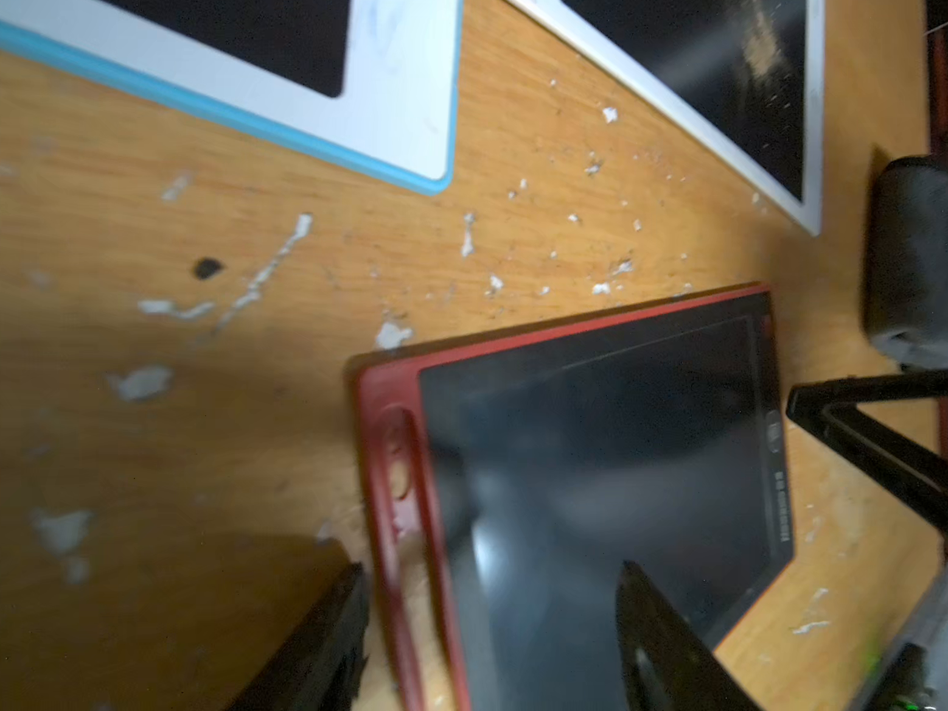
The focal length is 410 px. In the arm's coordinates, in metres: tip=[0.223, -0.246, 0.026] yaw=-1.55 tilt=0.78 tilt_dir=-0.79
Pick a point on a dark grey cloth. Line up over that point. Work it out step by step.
Dark grey cloth: pixel (945, 265)
Where the gripper would land: (447, 556)
Error right in the image: about 0.399 m
Error up in the image: about 0.116 m
Image right, in the arm's axes = (cos(yaw), sin(yaw)) = (cos(-1.55), sin(-1.55)) = (0.021, -1.000)
Image up, in the arm's axes = (-sin(yaw), cos(yaw)) = (1.000, 0.021)
Move = error right * image right + error up * image up = 0.399 * (0.021, -1.000) + 0.116 * (1.000, 0.021) = (0.124, -0.397) m
Target = tip + move = (0.223, -0.246) + (0.124, -0.397) = (0.347, -0.643) m
Distance to move = sqrt(0.124^2 + (-0.397)^2) = 0.416 m
Lined up before the move (within 0.02 m)? 0.416 >= 0.02, so no
